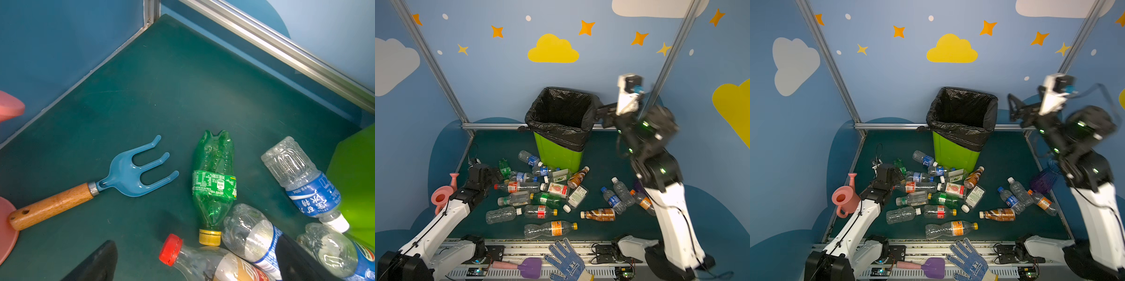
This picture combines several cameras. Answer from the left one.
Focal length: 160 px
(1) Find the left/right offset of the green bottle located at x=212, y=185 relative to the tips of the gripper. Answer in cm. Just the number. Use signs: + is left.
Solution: -2.9
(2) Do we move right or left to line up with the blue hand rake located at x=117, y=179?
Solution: left
